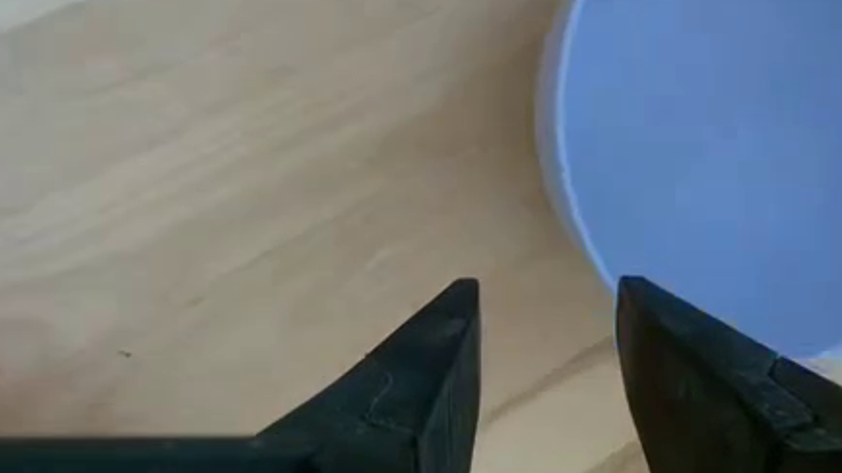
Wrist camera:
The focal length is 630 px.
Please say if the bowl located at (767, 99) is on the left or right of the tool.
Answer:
Right
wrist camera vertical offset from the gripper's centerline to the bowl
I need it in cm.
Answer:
1.2 centimetres up
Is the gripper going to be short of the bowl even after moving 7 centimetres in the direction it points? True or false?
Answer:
True
